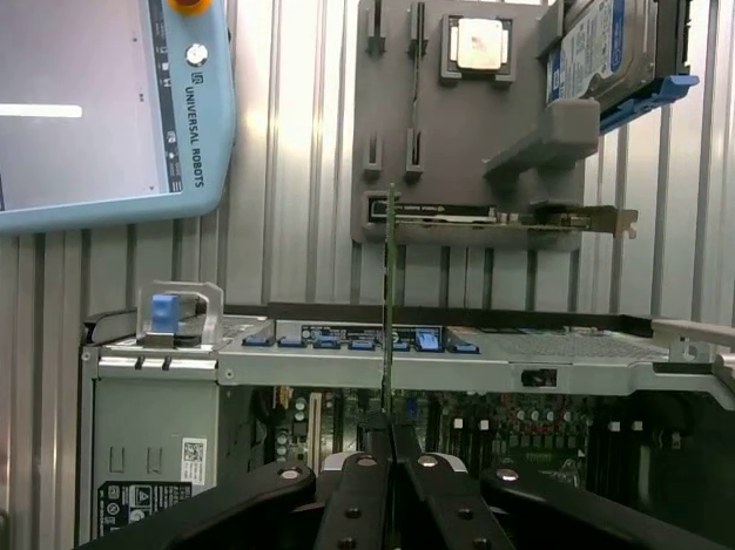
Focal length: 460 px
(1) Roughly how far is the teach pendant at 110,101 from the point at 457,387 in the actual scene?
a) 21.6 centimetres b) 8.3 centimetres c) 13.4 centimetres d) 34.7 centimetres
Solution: d)
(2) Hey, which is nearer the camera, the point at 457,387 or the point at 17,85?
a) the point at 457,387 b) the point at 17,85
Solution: a)
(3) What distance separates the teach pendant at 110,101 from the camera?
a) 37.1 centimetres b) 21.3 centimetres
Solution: a)
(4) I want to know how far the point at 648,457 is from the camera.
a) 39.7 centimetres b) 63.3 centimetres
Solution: a)
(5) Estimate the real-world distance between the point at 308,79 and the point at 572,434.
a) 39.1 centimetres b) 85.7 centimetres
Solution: a)
